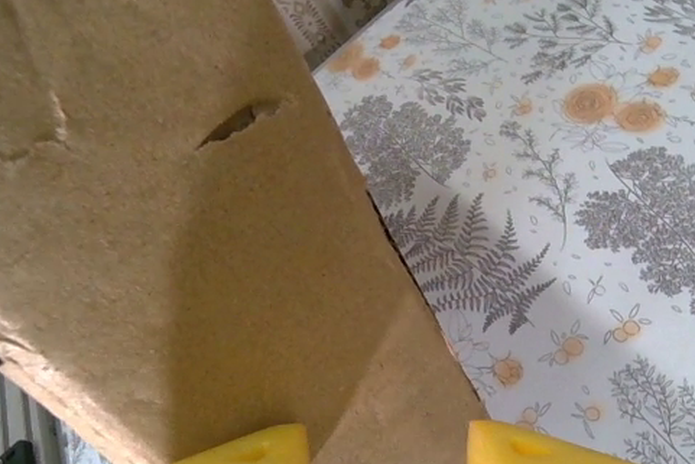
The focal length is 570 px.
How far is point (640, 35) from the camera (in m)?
0.45
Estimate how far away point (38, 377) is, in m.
0.07
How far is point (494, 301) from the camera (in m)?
0.40
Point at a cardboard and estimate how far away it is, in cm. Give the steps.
Location: (150, 240)
Edge pixels: (4, 372), (363, 188)
Span in pixels = √((363 - 4)² + (372 - 188)²) = 403 px
Actual span ≈ 5.4 cm
Depth = focal length × actual span / span in pixels = 570 × 5.4 / 403 = 7.6 cm
